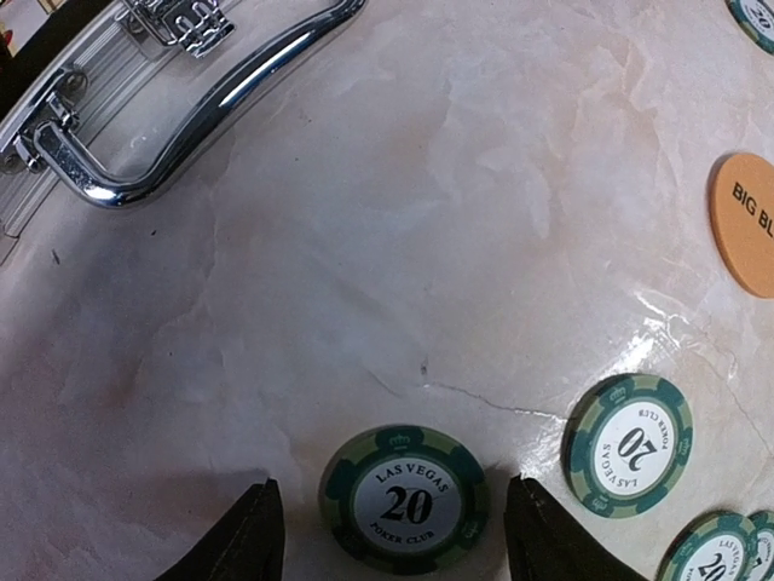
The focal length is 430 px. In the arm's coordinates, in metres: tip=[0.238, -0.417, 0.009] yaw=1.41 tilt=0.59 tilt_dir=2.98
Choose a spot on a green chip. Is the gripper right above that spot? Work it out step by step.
Green chip: pixel (404, 493)
Spot straight below the gripper: (393, 502)
Gap right in the picture ~ 0.003 m
Gap up in the picture ~ 0.002 m
Picture right, in the arm's axes = (cos(yaw), sin(yaw)) = (cos(1.41), sin(1.41)) = (0.160, 0.987)
Picture up, in the arm's axes = (-sin(yaw), cos(yaw)) = (-0.987, 0.160)
Move = gap right * picture right + gap up * picture up = 0.003 * (0.160, 0.987) + 0.002 * (-0.987, 0.160) = (-0.001, 0.003) m
Goal = tip + move = (0.238, -0.417) + (-0.001, 0.003) = (0.237, -0.414) m
Length of the move = sqrt((-0.001)**2 + 0.003**2) = 0.003 m
Lined up (within 0.02 m)? 0.003 < 0.02, so yes
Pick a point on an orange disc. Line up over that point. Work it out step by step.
Orange disc: pixel (743, 188)
Spot straight below the gripper: (393, 502)
Gap right in the picture ~ 0.114 m
Gap up in the picture ~ 0.081 m
Picture right, in the arm's axes = (cos(yaw), sin(yaw)) = (cos(1.41), sin(1.41)) = (0.160, 0.987)
Picture up, in the arm's axes = (-sin(yaw), cos(yaw)) = (-0.987, 0.160)
Move = gap right * picture right + gap up * picture up = 0.114 * (0.160, 0.987) + 0.081 * (-0.987, 0.160) = (-0.062, 0.125) m
Goal = tip + move = (0.238, -0.417) + (-0.062, 0.125) = (0.176, -0.292) m
Length of the move = sqrt((-0.062)**2 + 0.125**2) = 0.140 m
Already lined up (within 0.02 m)? 0.140 >= 0.02, so no
